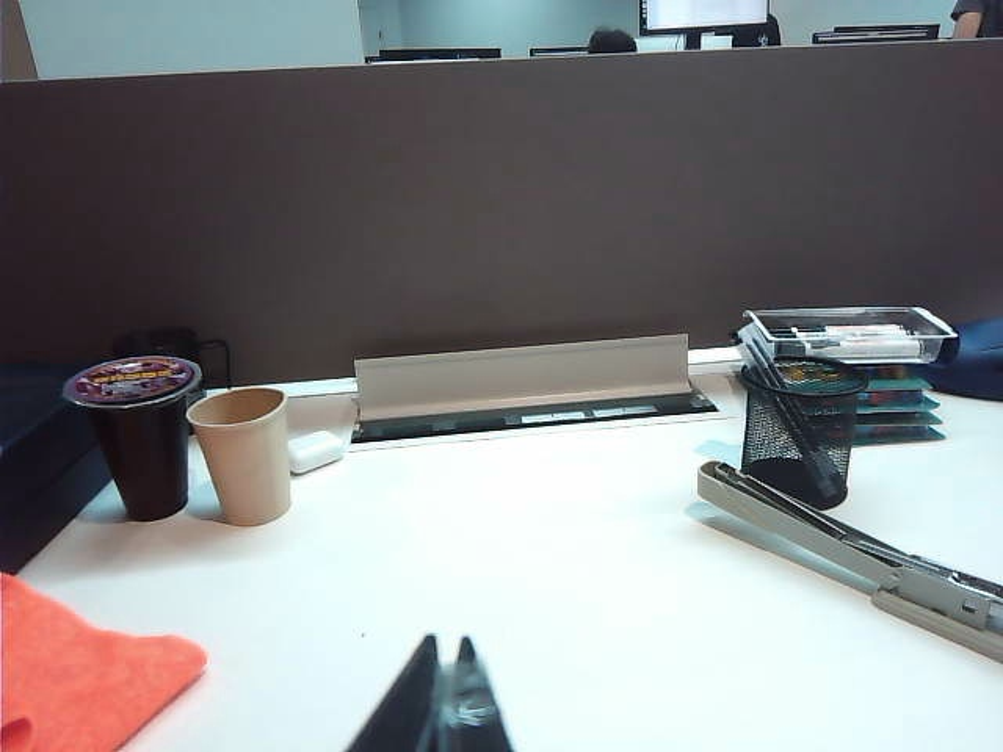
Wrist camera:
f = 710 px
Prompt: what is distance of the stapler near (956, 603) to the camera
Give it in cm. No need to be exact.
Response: From the viewpoint of this photo, the stapler near (956, 603) is 41 cm away.

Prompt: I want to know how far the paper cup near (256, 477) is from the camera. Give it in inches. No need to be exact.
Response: In camera coordinates, the paper cup near (256, 477) has a depth of 21 in.

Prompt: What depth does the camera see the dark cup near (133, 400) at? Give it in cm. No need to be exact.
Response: The range from the camera to the dark cup near (133, 400) is 52 cm.

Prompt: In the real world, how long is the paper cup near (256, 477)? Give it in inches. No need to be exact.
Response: Tip to tip, the paper cup near (256, 477) measures about 4 in.

